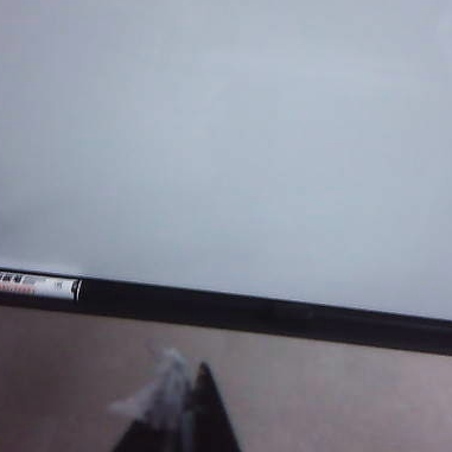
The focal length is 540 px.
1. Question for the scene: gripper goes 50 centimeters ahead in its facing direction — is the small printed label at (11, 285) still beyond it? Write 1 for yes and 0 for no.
0
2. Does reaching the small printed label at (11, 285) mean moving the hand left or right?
Left.
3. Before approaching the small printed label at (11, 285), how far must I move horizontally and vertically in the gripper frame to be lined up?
Left: 18.7 centimeters / down: 22.8 centimeters.
